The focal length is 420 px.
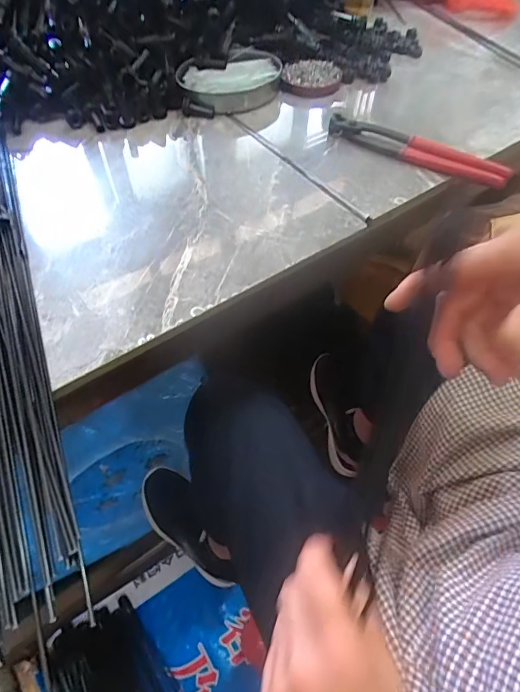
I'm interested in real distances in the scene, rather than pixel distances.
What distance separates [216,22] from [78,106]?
206mm

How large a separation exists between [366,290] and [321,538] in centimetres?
88.4

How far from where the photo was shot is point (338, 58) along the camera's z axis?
22.62 inches

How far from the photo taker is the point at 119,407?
106.8 centimetres

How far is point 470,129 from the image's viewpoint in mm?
495

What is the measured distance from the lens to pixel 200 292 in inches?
14.03

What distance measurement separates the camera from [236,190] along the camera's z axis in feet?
1.41

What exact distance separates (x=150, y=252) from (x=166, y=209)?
0.195 feet

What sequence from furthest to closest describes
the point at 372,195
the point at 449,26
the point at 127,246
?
the point at 449,26
the point at 372,195
the point at 127,246

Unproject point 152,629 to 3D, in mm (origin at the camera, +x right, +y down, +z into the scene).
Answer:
(-215, 567, 840)

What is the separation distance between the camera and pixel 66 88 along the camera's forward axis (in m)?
0.50

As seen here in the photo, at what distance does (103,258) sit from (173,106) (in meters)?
0.25

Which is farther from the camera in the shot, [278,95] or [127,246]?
[278,95]

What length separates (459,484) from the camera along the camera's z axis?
44.6 centimetres

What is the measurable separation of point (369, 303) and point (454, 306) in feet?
2.87

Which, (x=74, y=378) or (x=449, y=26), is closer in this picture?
(x=74, y=378)

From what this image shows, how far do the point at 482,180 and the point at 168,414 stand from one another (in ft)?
2.87

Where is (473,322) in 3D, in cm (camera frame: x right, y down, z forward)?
(13.6, -1.5, 26.8)

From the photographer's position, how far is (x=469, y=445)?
0.45m

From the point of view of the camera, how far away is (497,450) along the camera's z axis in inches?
17.30

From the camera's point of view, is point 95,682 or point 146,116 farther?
point 95,682

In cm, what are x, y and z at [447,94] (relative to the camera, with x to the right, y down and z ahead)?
(24.3, -32.7, 54.6)

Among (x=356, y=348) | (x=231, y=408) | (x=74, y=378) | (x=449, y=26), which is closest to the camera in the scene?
(x=74, y=378)
